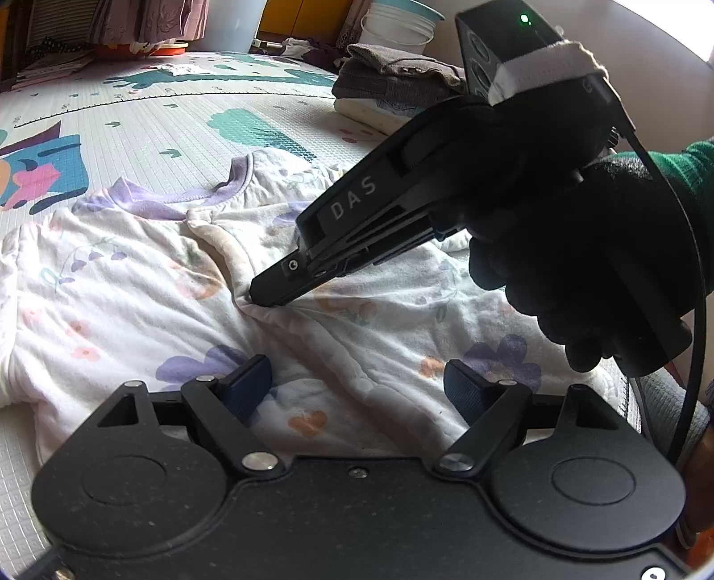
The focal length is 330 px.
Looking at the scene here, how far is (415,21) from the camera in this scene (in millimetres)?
1027

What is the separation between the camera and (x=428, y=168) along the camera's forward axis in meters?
0.10

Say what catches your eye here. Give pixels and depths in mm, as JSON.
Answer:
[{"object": "patterned play mat", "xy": [178, 120], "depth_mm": 364}, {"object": "white bucket", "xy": [396, 26], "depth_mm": 1049}, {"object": "white garment", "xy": [133, 304], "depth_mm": 143}]

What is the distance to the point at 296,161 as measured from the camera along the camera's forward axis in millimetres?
282

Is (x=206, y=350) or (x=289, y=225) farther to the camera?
(x=289, y=225)

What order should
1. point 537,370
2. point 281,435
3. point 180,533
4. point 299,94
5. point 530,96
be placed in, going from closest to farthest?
point 180,533, point 530,96, point 281,435, point 537,370, point 299,94

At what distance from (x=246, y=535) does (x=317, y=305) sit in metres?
0.15

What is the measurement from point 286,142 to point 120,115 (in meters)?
0.27

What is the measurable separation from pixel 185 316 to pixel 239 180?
0.438 ft

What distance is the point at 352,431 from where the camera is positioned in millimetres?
138

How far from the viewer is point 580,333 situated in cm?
11.3

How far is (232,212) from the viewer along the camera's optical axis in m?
0.22

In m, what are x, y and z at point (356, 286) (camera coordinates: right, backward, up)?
(-0.001, -0.202, 0.000)

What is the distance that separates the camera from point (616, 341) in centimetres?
10.3

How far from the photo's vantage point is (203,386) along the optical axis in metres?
0.09

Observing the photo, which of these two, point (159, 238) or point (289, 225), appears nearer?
point (159, 238)

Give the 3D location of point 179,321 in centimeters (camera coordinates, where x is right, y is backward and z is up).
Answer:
(-9.2, -14.9, -1.8)

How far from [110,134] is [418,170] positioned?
0.41 metres
